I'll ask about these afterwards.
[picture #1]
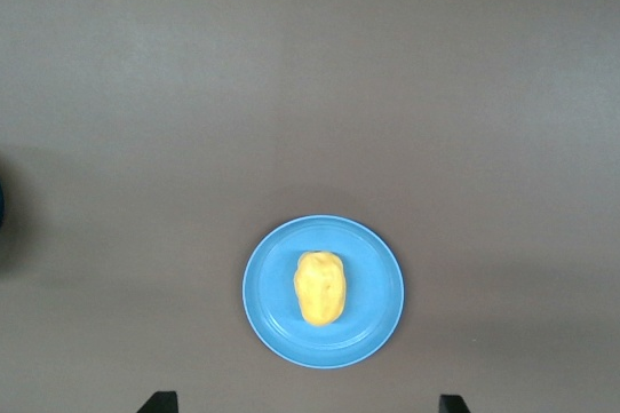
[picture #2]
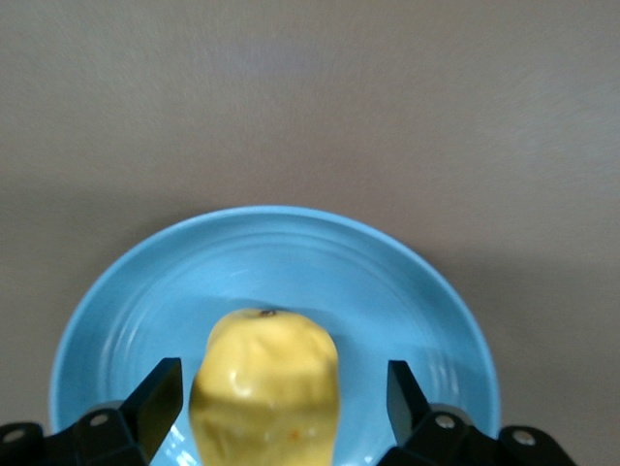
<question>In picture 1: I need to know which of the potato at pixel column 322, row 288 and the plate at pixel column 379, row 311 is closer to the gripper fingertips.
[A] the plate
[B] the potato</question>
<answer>B</answer>
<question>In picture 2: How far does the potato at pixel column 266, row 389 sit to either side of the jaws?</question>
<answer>left: 0.6cm</answer>
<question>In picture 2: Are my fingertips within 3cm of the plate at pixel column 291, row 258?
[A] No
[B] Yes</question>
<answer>A</answer>
